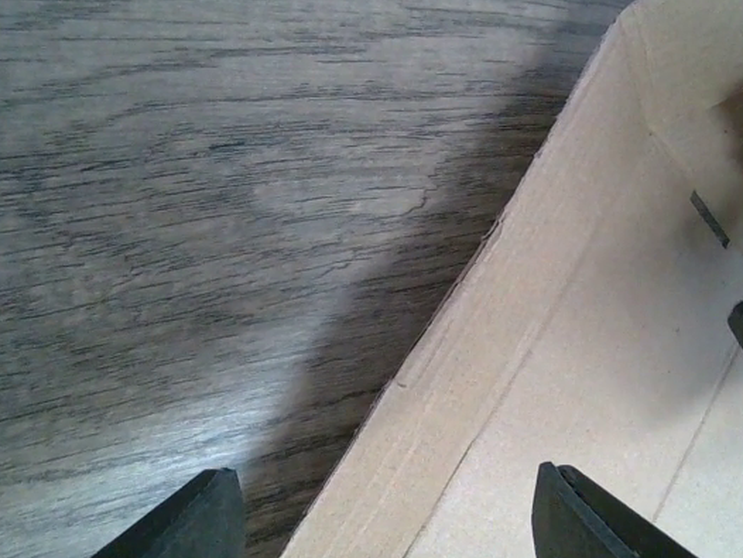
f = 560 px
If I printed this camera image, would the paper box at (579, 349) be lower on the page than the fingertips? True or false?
False
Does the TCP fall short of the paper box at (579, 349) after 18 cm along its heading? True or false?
False
